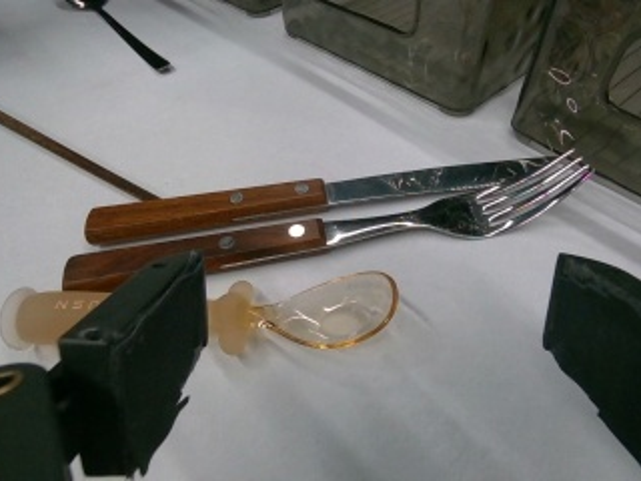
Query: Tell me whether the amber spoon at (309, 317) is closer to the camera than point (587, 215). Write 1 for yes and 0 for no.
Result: 1
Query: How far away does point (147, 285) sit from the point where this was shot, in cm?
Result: I'd estimate 7.8 cm.
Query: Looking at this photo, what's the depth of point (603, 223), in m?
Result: That's 0.168 m.
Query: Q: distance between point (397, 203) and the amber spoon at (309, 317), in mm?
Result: roughly 65 mm
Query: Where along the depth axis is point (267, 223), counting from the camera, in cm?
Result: 18.0 cm, roughly.
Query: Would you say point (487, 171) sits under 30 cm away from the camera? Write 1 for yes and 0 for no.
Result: 1
